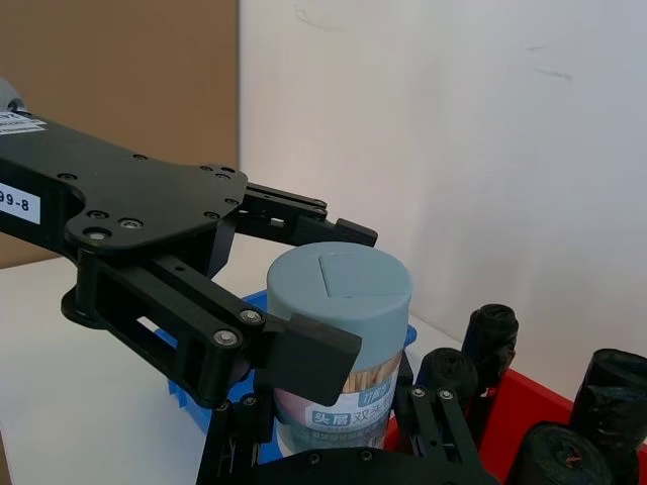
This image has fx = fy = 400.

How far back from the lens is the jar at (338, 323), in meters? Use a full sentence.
By my estimate, the jar at (338, 323) is 0.107 m from the camera.

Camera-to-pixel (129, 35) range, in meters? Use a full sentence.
Pixel (129, 35) lies at roughly 0.626 m from the camera.

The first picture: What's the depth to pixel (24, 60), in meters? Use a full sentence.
Seen from the camera, pixel (24, 60) lies at a depth of 0.554 m.

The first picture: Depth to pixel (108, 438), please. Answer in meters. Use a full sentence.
Looking through the camera, pixel (108, 438) is about 0.376 m away.

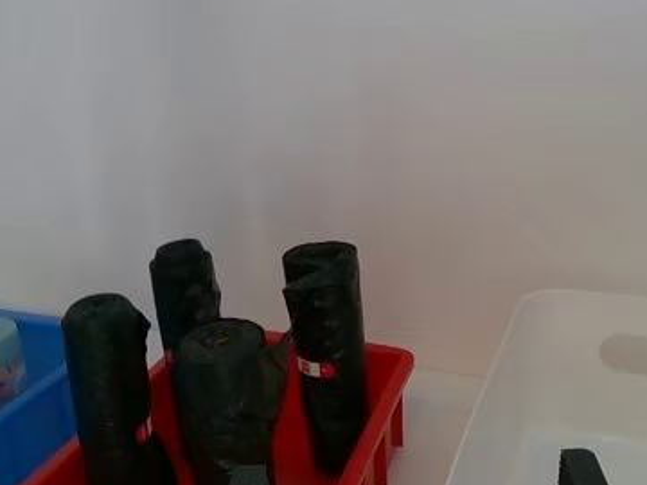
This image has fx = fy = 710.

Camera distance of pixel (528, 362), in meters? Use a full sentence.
Pixel (528, 362) has a depth from the camera of 0.487 m.

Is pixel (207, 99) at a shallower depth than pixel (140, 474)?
no

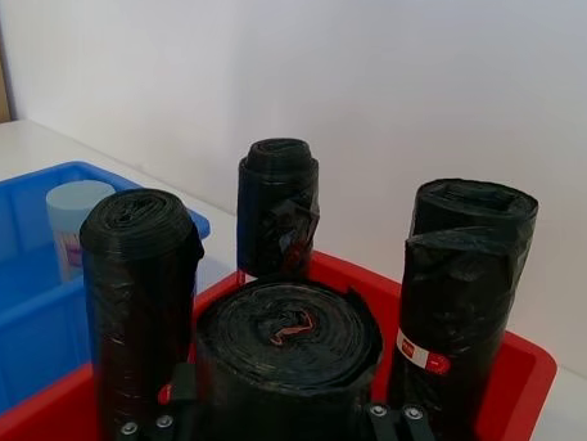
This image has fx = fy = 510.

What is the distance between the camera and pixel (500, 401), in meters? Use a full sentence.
Pixel (500, 401) lies at roughly 0.271 m from the camera.

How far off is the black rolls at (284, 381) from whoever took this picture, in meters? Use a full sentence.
In this image, the depth of the black rolls at (284, 381) is roughly 0.112 m.

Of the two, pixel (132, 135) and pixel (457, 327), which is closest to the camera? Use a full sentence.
Between pixel (132, 135) and pixel (457, 327), the one more in the foreground is pixel (457, 327).

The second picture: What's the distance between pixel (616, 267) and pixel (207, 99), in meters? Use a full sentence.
The vector from pixel (616, 267) to pixel (207, 99) has a length of 0.361 m.

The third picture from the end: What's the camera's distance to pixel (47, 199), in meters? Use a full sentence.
The distance between the camera and pixel (47, 199) comes out to 0.117 m.

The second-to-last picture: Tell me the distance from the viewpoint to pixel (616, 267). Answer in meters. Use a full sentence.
The photo places pixel (616, 267) at a depth of 0.526 m.

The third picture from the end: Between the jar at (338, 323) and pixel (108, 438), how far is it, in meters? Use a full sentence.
The distance separating pixel (108, 438) and the jar at (338, 323) is roughly 0.378 m.

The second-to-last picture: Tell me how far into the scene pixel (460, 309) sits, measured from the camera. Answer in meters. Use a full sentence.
Pixel (460, 309) has a depth from the camera of 0.590 m.

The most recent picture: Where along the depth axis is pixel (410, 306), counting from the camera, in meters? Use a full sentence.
Seen from the camera, pixel (410, 306) lies at a depth of 0.224 m.

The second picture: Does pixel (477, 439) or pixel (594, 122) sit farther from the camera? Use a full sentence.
Measured from the camera, the farther of pixel (477, 439) and pixel (594, 122) is pixel (594, 122).

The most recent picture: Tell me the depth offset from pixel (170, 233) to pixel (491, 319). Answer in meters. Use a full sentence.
Pixel (491, 319) is more remote from the camera than pixel (170, 233) by 0.044 m.

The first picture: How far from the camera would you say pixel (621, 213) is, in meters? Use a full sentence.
Looking through the camera, pixel (621, 213) is about 0.387 m away.

